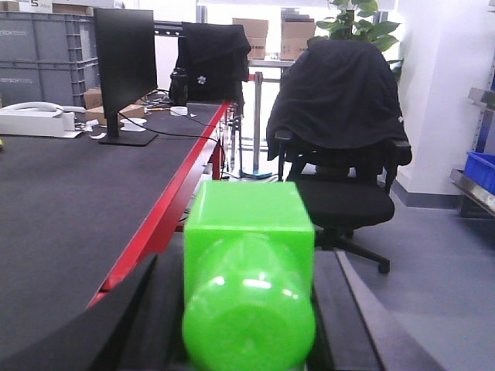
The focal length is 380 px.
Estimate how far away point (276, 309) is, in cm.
7.8
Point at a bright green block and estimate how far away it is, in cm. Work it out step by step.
Location: (249, 233)
Opposite edges: (183, 275), (312, 275)
Size in the image = 312 - 183 = 129 px
Physical size ~ 3.1 cm
Depth = focal length * physical size / size in the image = 380 * 3.1 / 129 = 9.1 cm
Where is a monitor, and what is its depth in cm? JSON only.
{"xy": [124, 69], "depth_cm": 127.9}
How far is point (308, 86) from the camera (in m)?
1.95
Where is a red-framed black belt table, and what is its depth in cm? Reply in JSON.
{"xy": [70, 209], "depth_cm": 87.9}
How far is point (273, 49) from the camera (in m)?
3.04
